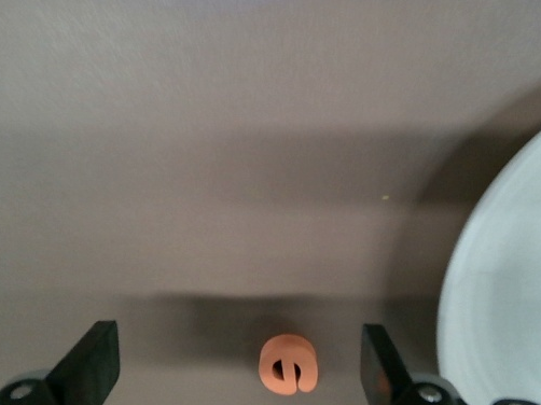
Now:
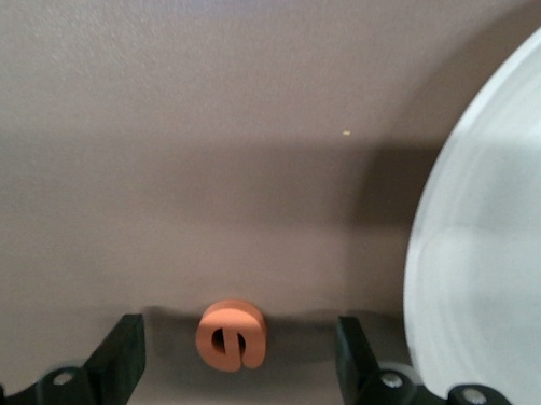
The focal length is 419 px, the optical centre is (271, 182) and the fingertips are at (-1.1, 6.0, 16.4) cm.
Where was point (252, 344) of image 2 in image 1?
[306, 372]
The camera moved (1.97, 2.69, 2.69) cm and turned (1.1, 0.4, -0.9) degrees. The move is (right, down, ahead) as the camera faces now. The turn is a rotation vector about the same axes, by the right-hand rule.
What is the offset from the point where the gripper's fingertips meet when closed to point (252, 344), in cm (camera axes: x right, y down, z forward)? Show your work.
Match in image 1: (306, 372)
Lens distortion: small
Corrected for the turn = (306, 372) rotated by (-1.1, -0.4, 0.9) degrees = (300, 382)
Disparity in x = 300 - 252 = 48 px
Pixels from centre = 300 - 271 = 29 px
Depth = (focal length * move right - pixels from centre * move ahead) / disparity = (419 * 1.97 - 29 * 2.69) / 48 = (825.43 - 78.01) / 48 = 747.42 / 48 = 15.6 cm
Right of the camera = (x - centre x) * depth / focal length = (252 - 271) * 15.6 / 419 = -0.7 cm
Down from the camera = (y - centre y) * depth / focal length = (344 - 182) * 15.6 / 419 = 6.0 cm
From the fingertips = (right, down, depth) - fingertips = (-0.7, 6.0, 15.6) - (-1.1, 6.0, 16.4) = (0.4, 0.0, -0.8) cm
Between the fingers? yes
